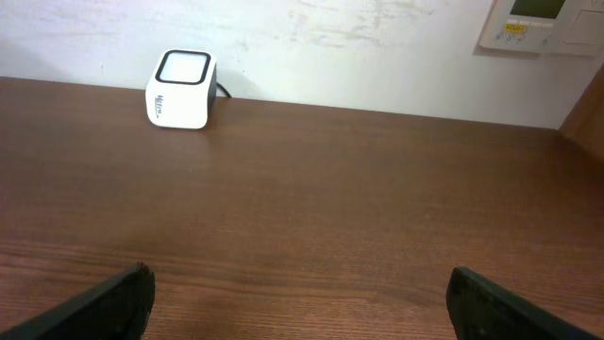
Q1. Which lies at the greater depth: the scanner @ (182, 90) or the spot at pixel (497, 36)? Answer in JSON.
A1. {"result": "spot at pixel (497, 36)"}

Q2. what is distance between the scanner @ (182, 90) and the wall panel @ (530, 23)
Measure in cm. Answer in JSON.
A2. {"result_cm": 60.2}

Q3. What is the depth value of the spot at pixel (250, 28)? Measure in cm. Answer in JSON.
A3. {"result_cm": 54.0}

